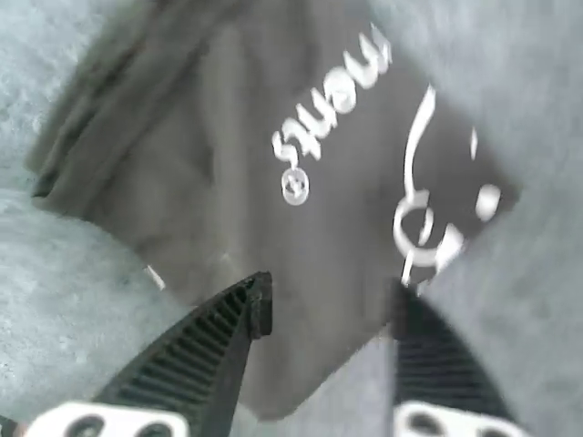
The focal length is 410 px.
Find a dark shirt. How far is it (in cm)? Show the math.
Location: (301, 183)
Endpoints: (152, 267), (389, 39)
Apparent span = sqrt((389 - 152)^2 + (267 - 39)^2) = 329 px
Physical span: about 15.5 cm
Distance from the camera = focal length * physical span / apparent span = 410 * 15.5 / 329 = 19.3 cm
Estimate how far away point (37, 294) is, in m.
0.21
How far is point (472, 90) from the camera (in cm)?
18.4
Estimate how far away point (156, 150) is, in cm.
19.5
